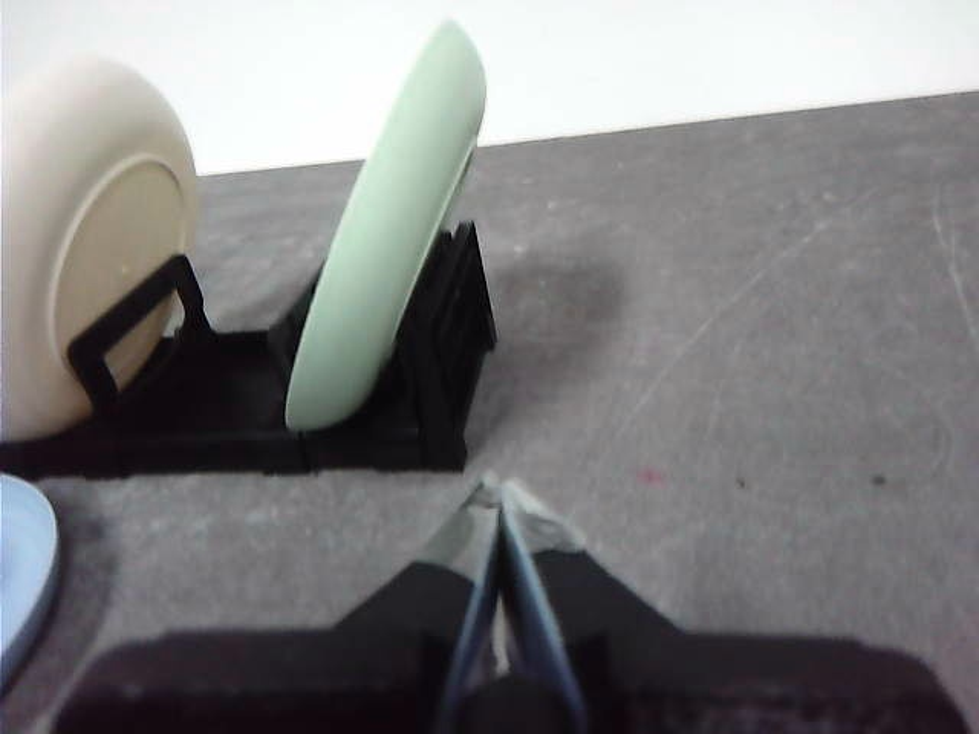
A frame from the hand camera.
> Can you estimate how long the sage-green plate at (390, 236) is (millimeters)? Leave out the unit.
174
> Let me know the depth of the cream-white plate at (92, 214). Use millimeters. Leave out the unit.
305
